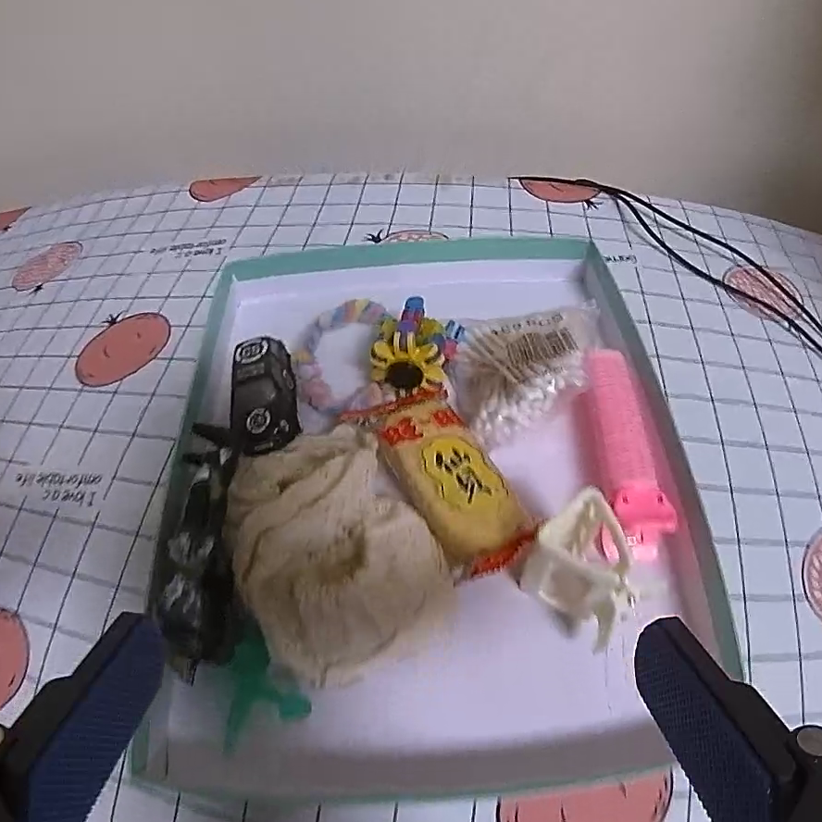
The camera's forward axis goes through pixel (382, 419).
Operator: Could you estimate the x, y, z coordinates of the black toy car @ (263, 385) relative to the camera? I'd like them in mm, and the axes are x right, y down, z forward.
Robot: (-62, -31, 265)
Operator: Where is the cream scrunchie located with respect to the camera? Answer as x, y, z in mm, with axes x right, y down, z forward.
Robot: (-21, 45, 212)
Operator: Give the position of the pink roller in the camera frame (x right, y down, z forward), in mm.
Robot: (102, -23, 253)
